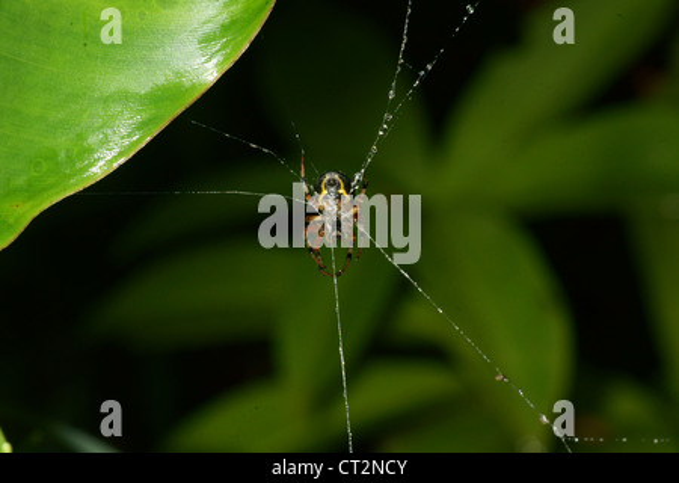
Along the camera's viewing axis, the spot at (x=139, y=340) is 15.7 centimeters out.
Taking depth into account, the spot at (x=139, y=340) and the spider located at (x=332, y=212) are 3.2 centimeters apart.
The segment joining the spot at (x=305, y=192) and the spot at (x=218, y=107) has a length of 1.7 centimeters.
